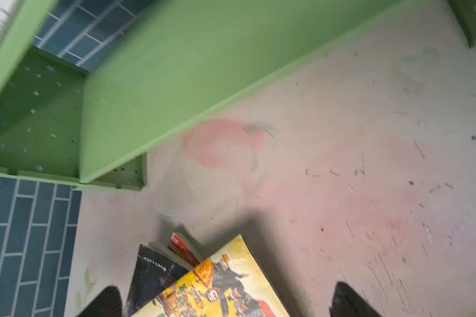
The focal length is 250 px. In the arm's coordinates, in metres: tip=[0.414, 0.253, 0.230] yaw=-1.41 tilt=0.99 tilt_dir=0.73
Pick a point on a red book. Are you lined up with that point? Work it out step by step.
Red book: pixel (184, 247)
Spot straight below the gripper: (360, 262)
Offset right in the image ≈ -0.231 m
Offset up in the image ≈ 0.008 m
Image right, in the arm's axes = (cos(yaw), sin(yaw)) = (cos(-1.41), sin(-1.41)) = (0.160, -0.987)
Image up, in the arm's axes = (-sin(yaw), cos(yaw)) = (0.987, 0.160)
Move = offset right × image right + offset up × image up = -0.231 × (0.160, -0.987) + 0.008 × (0.987, 0.160) = (-0.029, 0.229) m
Goal = tip + move = (0.414, 0.253) + (-0.029, 0.229) = (0.385, 0.482) m
Length of the move = √((-0.029)² + 0.229²) = 0.231 m
Lined up (within 0.02 m)? 0.231 ≥ 0.02, so no
